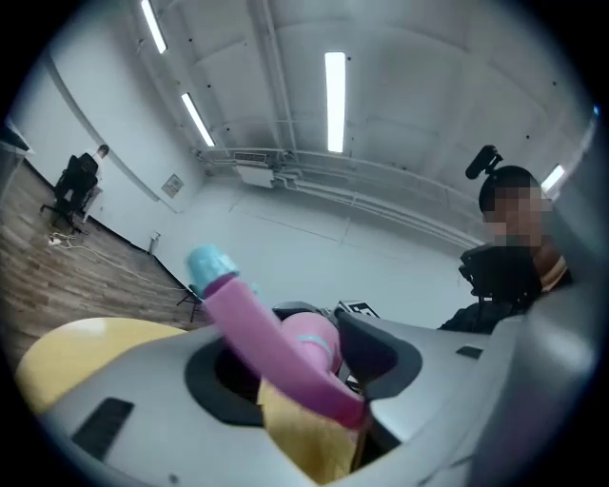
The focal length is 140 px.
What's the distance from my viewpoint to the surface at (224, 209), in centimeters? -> 351.9
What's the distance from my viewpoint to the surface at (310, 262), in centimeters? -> 268.7
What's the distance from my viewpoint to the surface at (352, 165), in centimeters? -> 285.7
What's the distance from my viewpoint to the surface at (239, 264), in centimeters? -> 280.4
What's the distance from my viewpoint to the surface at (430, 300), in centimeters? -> 209.0
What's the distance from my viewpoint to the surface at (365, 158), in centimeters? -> 264.0
